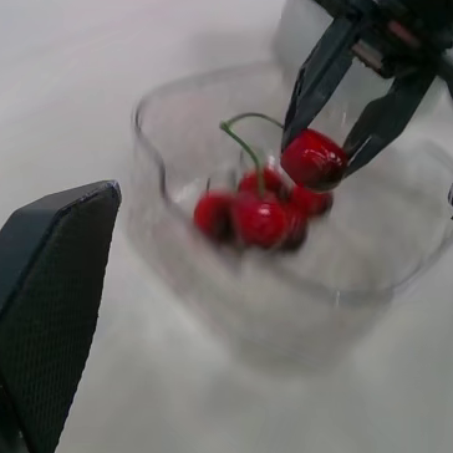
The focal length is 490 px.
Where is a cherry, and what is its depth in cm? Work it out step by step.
Pixel: (314, 161)
Edge pixels: (293, 140), (336, 183)
Size in pixels = sqrt((336 - 293)**2 + (183 - 140)**2) = 61 px
Real size ~ 2.7 cm
Depth = focal length * real size / size in pixels = 490 * 2.7 / 61 = 21.7 cm
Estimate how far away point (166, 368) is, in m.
0.219
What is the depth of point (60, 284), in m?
0.071
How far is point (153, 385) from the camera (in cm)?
21.2
